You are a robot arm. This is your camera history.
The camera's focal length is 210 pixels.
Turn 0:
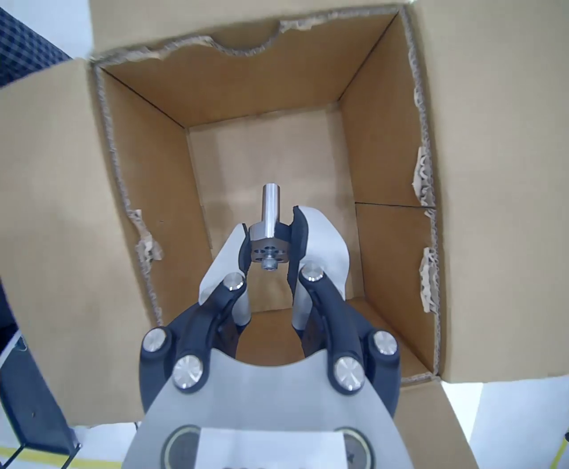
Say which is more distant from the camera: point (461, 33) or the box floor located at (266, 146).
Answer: the box floor located at (266, 146)
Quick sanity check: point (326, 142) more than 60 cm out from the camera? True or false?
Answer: false
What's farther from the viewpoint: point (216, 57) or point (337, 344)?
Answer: point (216, 57)
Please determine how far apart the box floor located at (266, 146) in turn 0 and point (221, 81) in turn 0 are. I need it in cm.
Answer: roughly 10.8 cm
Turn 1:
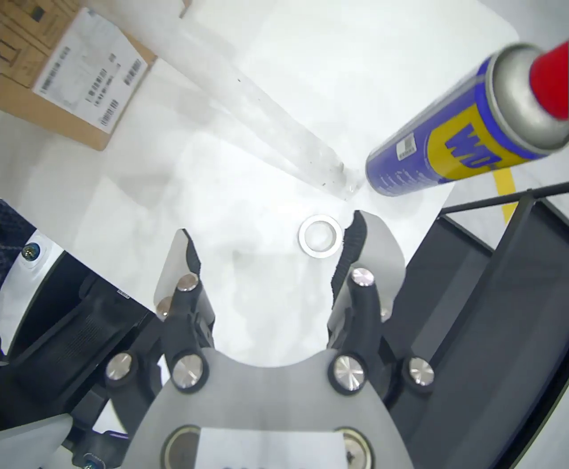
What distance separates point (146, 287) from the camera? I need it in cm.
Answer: roughly 26.1 cm
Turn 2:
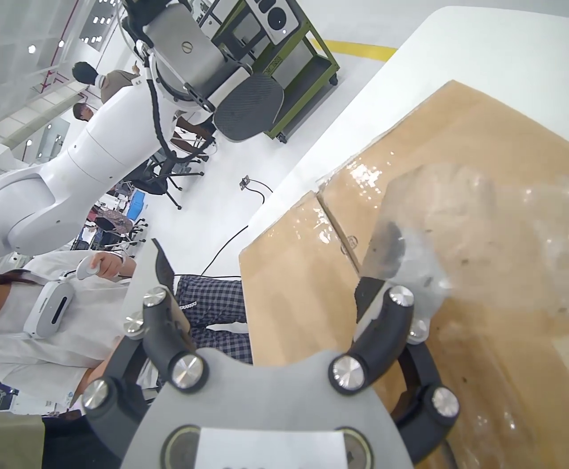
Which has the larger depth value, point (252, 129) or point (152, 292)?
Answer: point (252, 129)
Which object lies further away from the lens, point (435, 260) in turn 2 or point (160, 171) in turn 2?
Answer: point (160, 171) in turn 2
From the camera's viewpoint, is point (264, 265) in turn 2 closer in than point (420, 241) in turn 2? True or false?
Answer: false
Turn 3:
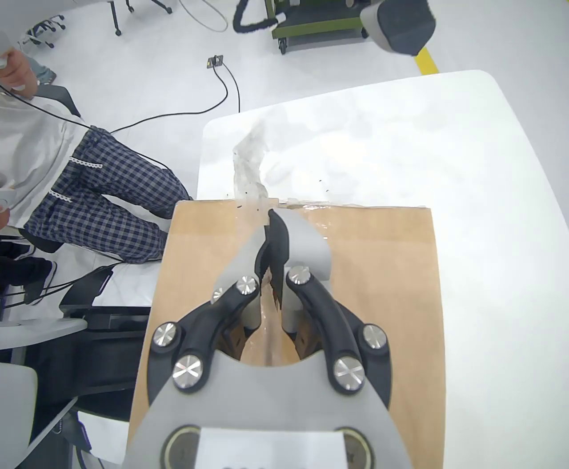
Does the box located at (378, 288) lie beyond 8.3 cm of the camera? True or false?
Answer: true
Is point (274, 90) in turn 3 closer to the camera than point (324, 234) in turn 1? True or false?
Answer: false
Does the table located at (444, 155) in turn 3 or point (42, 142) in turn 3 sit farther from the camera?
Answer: point (42, 142) in turn 3
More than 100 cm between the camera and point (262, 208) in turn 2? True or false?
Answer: false
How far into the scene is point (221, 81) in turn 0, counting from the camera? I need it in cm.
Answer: roughly 20.0 cm
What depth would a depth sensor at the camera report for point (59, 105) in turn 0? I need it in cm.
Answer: roughly 14.4 cm
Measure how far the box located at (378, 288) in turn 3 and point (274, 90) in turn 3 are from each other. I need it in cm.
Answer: roughly 142.1 cm
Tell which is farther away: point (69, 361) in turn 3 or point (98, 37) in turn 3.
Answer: point (98, 37) in turn 3
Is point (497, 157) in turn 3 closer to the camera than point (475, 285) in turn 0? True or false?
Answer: false
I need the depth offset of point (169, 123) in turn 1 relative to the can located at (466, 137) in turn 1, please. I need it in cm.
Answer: roughly 14.9 cm
